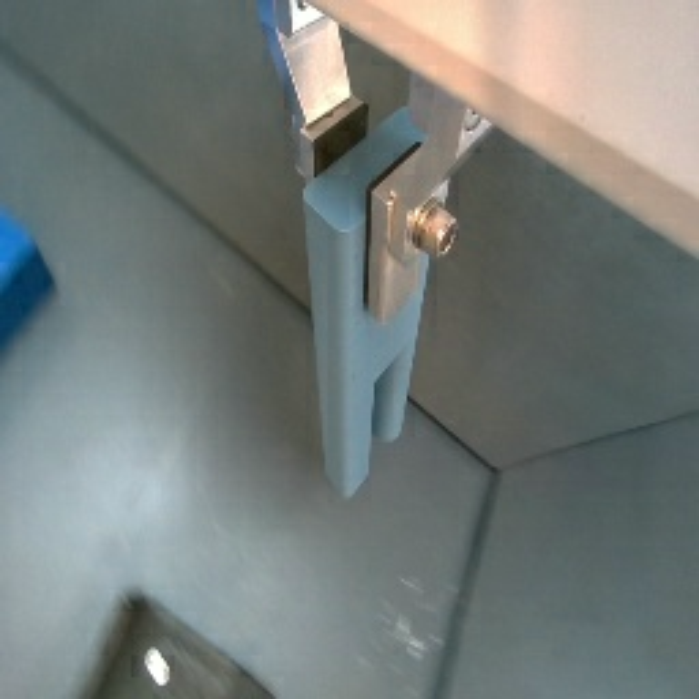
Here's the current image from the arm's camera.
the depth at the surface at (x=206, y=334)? 13.9 inches.
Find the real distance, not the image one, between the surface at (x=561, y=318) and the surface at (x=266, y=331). 9.6 inches.
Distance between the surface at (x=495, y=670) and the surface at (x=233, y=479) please 8.8 inches.
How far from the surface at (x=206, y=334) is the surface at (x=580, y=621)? 13.0 inches.
